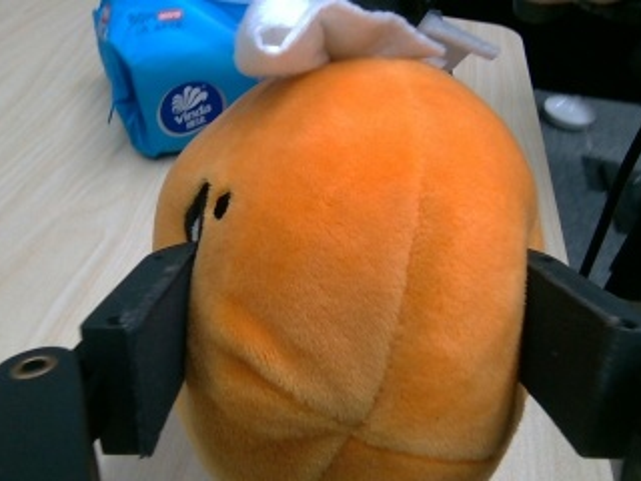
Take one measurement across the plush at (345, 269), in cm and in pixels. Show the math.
Actual span ≈ 5.9 cm
Endpoints: (195, 269), (523, 269)
Apparent span = 523 - 195 = 328 px
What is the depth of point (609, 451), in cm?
7.0
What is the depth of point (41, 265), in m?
0.201
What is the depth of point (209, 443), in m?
0.080
